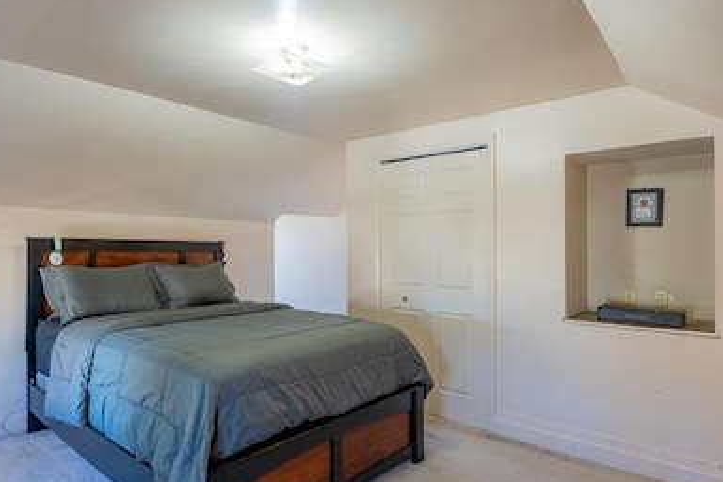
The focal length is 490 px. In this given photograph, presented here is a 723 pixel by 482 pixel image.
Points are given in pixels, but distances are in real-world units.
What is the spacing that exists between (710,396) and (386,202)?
220 centimetres

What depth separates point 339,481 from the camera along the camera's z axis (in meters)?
2.29

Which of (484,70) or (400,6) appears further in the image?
(484,70)

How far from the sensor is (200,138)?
3192 mm

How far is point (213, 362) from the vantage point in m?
1.91

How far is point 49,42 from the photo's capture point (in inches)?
74.4

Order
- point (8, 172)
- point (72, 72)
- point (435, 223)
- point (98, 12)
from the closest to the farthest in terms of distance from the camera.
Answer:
point (98, 12)
point (72, 72)
point (8, 172)
point (435, 223)

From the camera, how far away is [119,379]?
80.4 inches

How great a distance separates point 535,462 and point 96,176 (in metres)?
3.23

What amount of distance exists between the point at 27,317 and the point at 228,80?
2.11 metres

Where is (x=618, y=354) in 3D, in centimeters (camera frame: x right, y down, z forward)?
(141, 64, 288)

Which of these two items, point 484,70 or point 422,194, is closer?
point 484,70

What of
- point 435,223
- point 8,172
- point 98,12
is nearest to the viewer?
point 98,12

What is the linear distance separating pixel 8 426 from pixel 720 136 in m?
4.38

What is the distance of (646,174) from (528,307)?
3.69 feet

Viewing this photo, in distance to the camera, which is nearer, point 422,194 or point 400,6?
point 400,6

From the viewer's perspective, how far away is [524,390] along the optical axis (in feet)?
10.4

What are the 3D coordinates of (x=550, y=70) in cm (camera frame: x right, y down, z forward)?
(91, -84, 251)

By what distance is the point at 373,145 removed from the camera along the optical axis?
3.83m

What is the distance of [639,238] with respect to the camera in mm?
3288

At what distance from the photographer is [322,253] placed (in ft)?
16.3

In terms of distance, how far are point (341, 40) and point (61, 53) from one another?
1.23m

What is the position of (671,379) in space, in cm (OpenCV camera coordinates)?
(160, 73, 275)
